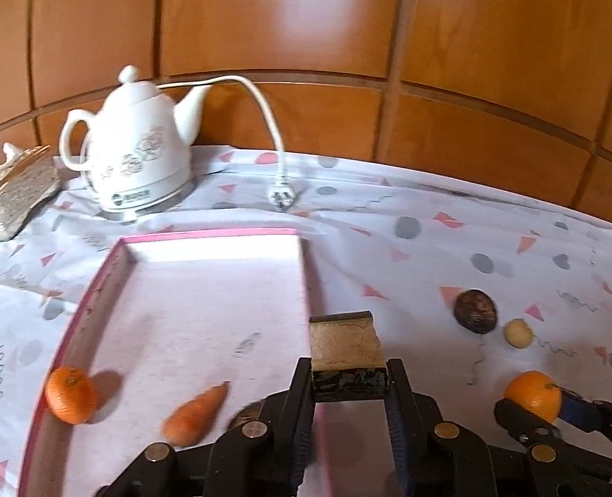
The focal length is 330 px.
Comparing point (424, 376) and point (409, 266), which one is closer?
point (424, 376)

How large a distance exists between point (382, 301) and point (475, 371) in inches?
3.90

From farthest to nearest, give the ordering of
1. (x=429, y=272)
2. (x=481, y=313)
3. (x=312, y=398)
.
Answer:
(x=429, y=272)
(x=481, y=313)
(x=312, y=398)

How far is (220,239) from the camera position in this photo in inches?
11.86

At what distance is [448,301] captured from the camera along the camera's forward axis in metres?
0.279

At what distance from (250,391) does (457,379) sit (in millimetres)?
150

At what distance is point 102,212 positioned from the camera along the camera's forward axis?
398 millimetres

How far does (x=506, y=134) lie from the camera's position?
16.46 inches

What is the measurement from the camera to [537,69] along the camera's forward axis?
34.3 centimetres

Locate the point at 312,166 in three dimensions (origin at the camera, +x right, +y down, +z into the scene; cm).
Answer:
(0.7, -11.9, 46.2)

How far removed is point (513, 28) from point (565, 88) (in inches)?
5.13

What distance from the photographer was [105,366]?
20.0 centimetres

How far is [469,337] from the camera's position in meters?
0.243

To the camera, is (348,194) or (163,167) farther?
(348,194)

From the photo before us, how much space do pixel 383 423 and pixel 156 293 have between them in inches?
8.48

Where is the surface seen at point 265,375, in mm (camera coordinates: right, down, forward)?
(-29, 84, 205)

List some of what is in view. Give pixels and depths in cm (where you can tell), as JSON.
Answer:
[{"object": "dark round fruit", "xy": [246, 413]}, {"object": "pink tray", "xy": [306, 278]}, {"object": "short cut chunk", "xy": [346, 355], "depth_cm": 10.1}, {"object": "carrot", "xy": [195, 416], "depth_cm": 16.4}]

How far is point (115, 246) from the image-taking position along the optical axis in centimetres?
28.1
